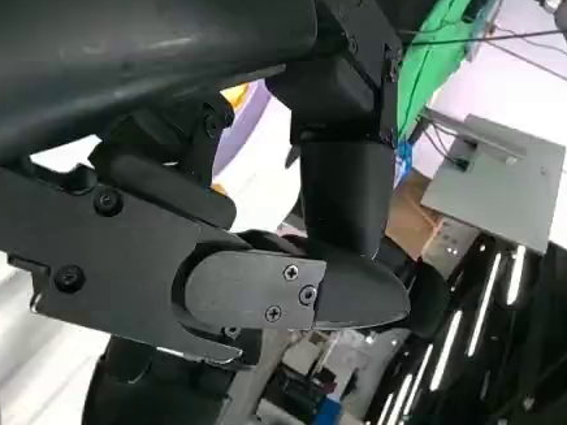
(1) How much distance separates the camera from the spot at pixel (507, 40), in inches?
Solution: 76.6 inches
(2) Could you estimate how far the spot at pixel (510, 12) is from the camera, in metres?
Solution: 1.880 metres
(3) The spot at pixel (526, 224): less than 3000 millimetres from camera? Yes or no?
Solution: yes
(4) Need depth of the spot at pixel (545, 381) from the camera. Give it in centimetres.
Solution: 432.3 centimetres
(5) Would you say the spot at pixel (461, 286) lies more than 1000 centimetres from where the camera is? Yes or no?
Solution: no
